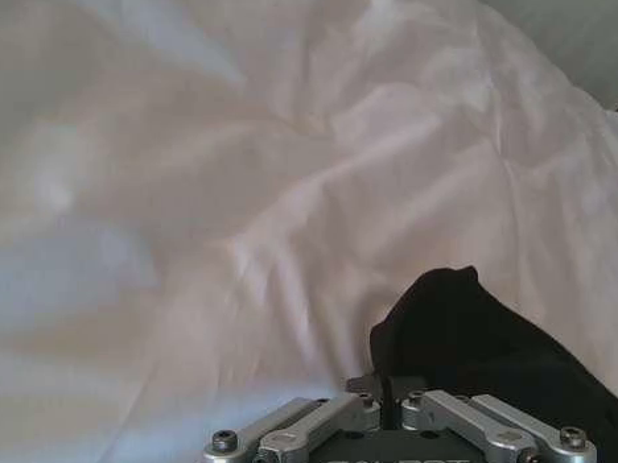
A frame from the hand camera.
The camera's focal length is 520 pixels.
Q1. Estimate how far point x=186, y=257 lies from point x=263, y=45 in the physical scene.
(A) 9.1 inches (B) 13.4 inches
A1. A

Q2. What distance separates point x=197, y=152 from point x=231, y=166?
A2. 0.8 inches.

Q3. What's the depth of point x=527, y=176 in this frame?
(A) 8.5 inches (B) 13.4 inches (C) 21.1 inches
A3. C

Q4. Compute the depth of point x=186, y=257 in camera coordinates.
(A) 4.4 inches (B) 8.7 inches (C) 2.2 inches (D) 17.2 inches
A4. B

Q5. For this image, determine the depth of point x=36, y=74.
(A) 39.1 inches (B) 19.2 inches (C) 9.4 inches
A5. C

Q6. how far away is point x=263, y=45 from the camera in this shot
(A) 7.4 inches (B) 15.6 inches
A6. B

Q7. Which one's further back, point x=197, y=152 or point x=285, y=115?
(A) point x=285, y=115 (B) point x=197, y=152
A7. A

